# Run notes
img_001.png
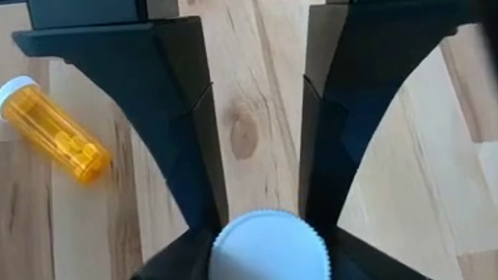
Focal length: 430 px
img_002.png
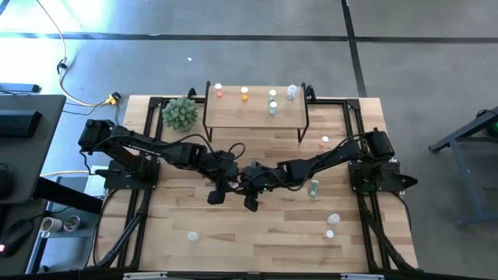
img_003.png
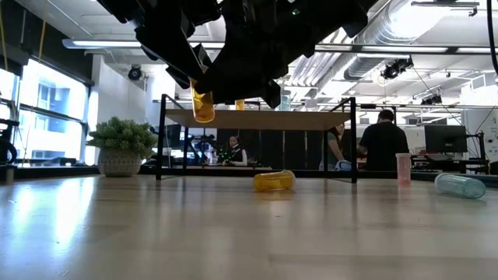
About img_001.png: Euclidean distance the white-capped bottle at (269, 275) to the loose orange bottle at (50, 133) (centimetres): 17.3
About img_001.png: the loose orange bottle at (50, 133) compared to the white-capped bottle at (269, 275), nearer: white-capped bottle
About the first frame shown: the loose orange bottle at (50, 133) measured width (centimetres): 2.4
